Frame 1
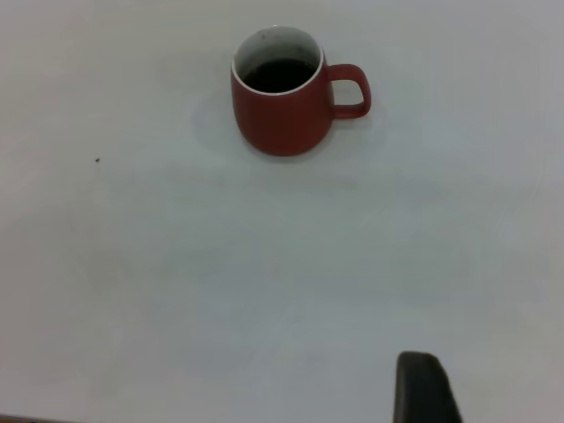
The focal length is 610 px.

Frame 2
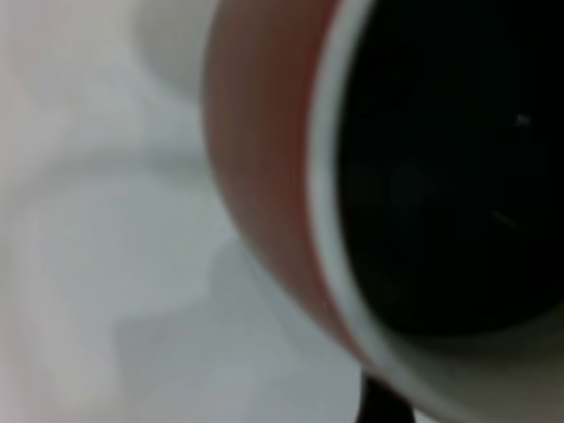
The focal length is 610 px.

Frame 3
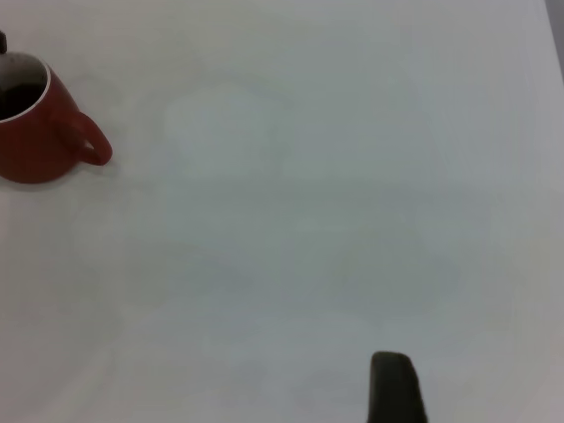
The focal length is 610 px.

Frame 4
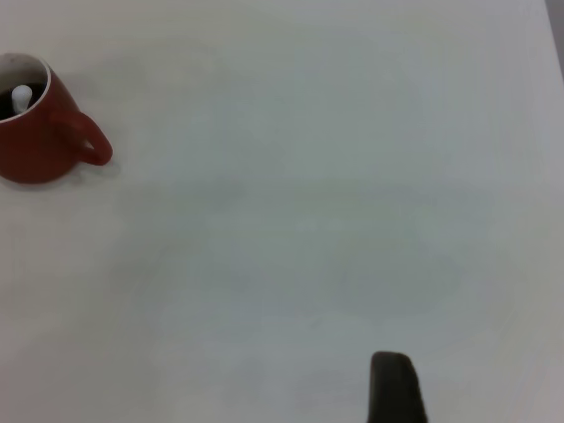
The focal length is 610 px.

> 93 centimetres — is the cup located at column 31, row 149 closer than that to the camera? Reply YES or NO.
YES
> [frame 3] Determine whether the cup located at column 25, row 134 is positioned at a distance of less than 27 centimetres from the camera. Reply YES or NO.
NO
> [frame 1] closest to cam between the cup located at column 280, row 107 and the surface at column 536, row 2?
cup located at column 280, row 107
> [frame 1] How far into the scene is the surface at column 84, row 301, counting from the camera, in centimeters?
51.6
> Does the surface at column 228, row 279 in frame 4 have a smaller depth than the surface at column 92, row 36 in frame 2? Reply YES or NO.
NO
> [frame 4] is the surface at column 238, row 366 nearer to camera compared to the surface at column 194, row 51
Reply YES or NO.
YES
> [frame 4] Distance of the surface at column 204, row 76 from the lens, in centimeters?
62.6
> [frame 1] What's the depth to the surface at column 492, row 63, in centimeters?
61.8
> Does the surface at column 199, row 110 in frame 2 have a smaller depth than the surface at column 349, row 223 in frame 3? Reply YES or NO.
YES
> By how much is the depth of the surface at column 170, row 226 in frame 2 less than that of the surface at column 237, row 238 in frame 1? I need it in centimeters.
37.1
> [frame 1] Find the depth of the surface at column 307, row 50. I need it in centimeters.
54.6
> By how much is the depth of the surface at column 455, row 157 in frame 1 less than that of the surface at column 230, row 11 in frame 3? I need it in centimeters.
10.8
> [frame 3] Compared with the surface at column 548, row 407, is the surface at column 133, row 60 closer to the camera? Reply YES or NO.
NO
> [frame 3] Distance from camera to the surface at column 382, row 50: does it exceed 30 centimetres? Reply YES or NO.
YES
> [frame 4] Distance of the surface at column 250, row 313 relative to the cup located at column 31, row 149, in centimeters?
23.4
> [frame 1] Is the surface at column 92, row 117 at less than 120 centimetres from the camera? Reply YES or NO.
YES
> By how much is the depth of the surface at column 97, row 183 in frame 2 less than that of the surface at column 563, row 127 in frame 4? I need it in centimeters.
43.7
